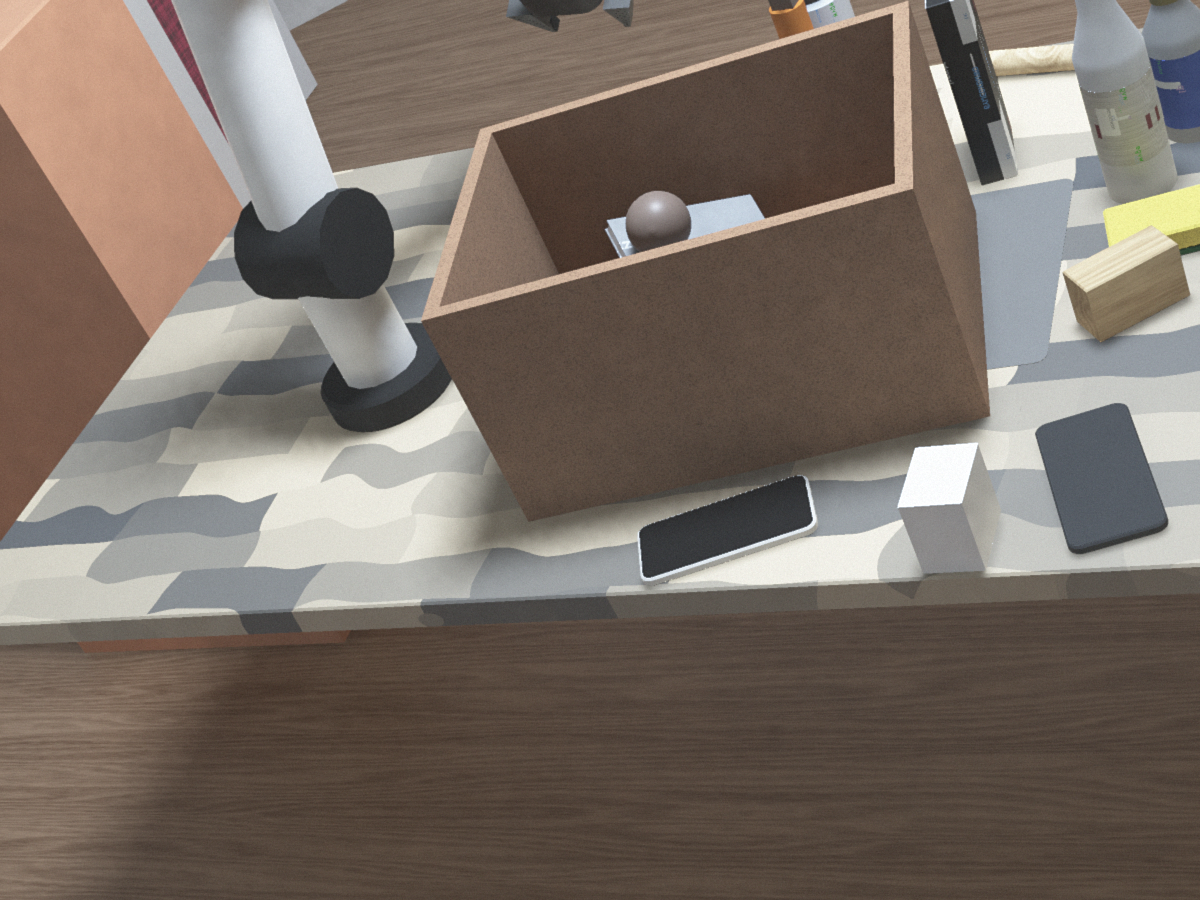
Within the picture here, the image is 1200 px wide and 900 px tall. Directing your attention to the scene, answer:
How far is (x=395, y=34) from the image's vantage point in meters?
4.368

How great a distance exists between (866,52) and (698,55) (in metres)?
2.073

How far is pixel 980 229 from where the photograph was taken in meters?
1.754

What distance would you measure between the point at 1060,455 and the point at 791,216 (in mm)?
270

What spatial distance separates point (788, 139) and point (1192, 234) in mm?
359

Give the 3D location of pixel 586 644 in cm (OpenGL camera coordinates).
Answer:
(-1.7, -25.0, -251.7)

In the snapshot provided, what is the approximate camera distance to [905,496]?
1.408 m

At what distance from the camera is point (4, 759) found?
2.808 m

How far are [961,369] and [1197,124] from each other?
385 mm

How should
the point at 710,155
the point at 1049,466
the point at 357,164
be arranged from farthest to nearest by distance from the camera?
the point at 357,164, the point at 710,155, the point at 1049,466

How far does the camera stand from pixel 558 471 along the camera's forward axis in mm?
1634

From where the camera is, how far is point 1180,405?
1474mm

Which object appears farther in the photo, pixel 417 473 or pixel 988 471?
pixel 417 473

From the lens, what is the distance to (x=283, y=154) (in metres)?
1.747

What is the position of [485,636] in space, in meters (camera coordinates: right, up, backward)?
(-0.152, -0.248, -2.608)

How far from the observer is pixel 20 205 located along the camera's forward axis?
231.7 centimetres

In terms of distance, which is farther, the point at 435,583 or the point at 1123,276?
the point at 435,583
